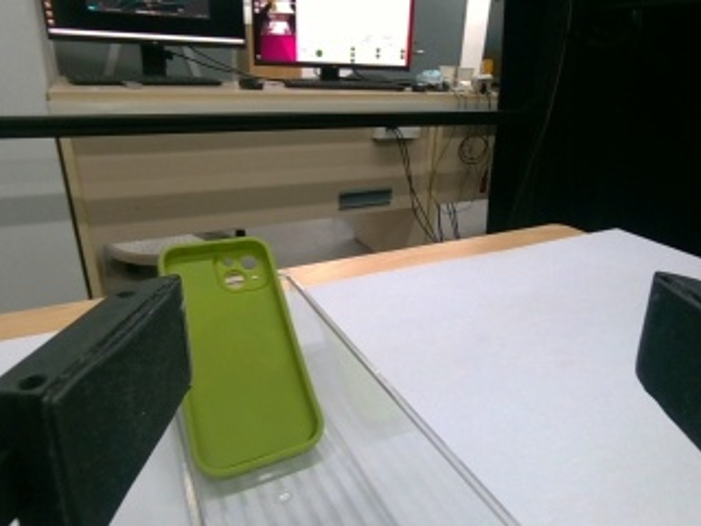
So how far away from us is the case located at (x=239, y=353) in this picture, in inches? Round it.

12 inches

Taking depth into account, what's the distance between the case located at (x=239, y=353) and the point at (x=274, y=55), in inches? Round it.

65 inches

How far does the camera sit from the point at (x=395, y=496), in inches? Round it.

10 inches

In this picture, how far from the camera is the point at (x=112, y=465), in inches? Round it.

3 inches

